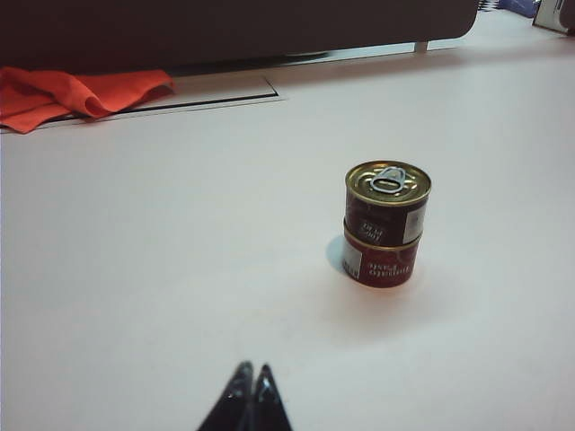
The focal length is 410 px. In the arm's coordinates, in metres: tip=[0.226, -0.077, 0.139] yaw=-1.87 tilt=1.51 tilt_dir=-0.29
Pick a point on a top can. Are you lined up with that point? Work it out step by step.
Top can: pixel (386, 183)
Going straight down, the gripper lands: below the picture
Offset right in the picture ≈ 0.065 m
Offset up in the picture ≈ 0.174 m
Picture right, in the arm's axes = (cos(yaw), sin(yaw)) = (cos(-1.87), sin(-1.87)) = (-0.295, -0.956)
Picture up, in the arm's axes = (-sin(yaw), cos(yaw)) = (0.956, -0.295)
Move = offset right * picture right + offset up * picture up = 0.065 * (-0.295, -0.956) + 0.174 * (0.956, -0.295) = (0.147, -0.113) m
Target = tip + move = (0.226, -0.077) + (0.147, -0.113) = (0.373, -0.190) m
Length of the move = sqrt(0.147^2 + (-0.113)^2) = 0.185 m
Lined up (within 0.02 m)? 0.185 >= 0.02, so no
